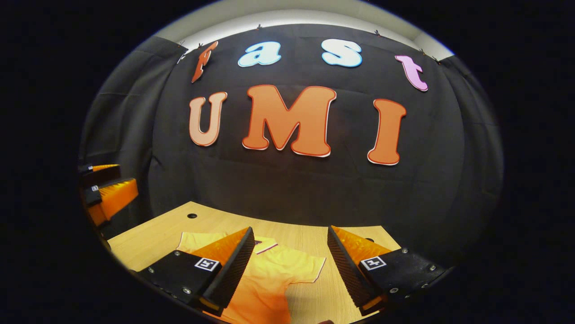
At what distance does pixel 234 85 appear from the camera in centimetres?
53.5

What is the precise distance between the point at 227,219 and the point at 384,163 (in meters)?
0.749

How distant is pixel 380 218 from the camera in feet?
1.832

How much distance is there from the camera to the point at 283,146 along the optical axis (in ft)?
1.805

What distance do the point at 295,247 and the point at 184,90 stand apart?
105.2 centimetres

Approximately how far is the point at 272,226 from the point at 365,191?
43.9 cm

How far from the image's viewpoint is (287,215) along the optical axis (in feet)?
2.055

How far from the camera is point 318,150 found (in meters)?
0.534

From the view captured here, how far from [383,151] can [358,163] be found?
12.5 centimetres

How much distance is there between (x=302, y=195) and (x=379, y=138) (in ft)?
1.370

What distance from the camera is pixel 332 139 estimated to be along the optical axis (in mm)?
516

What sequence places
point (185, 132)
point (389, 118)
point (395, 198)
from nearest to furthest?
point (389, 118) < point (395, 198) < point (185, 132)

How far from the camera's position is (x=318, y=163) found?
0.545 meters

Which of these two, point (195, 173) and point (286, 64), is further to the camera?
point (195, 173)

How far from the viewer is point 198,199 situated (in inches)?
27.62

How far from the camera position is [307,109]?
19.84 inches

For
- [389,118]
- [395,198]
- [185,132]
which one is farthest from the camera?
[185,132]

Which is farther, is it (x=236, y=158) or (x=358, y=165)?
(x=236, y=158)

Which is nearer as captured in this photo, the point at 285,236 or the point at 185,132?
the point at 285,236

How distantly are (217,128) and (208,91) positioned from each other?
0.831ft

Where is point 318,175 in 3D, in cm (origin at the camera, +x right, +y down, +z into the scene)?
(11.7, 4.2, 55.7)

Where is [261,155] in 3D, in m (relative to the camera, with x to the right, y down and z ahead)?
(-0.110, -0.049, 0.575)

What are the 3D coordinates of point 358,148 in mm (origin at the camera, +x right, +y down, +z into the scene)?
(271, -77, 507)
